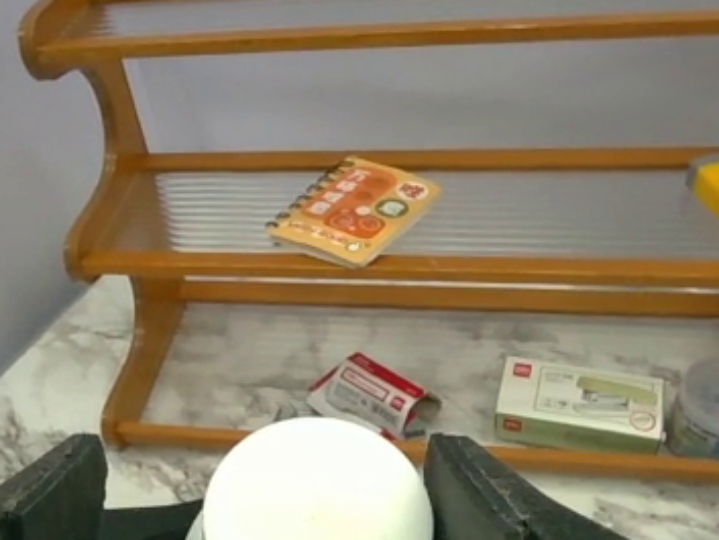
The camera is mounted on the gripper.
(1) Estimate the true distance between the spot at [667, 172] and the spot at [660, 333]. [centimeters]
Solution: 15.0 centimeters
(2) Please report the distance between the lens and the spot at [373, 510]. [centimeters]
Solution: 13.0 centimeters
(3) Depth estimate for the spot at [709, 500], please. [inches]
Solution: 21.4 inches
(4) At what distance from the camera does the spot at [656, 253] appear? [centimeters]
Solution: 51.3 centimeters
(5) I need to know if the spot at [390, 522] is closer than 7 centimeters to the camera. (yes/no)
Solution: no
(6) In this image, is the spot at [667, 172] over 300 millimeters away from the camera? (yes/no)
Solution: yes
